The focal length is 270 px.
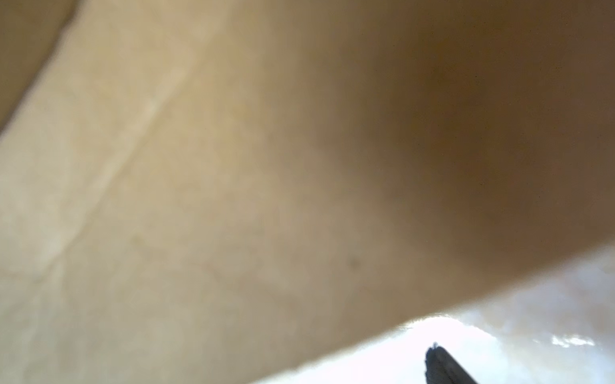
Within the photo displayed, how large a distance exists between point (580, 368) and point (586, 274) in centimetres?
4.4

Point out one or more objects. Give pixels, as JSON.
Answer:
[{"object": "box", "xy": [236, 157]}]

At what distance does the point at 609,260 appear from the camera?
0.378 ft

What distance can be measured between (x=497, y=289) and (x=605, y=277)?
45 mm

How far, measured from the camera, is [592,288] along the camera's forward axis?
117 millimetres

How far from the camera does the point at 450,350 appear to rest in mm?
148

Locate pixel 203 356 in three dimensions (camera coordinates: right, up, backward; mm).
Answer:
(-73, -109, -188)

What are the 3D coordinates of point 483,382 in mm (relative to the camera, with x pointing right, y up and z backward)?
(100, -101, -139)

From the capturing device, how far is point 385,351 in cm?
16.8

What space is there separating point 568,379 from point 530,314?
1.28 inches

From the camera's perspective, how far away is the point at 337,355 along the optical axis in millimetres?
185

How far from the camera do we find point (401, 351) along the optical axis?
16.3cm

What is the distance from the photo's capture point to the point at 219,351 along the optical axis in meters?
0.186

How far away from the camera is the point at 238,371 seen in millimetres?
184
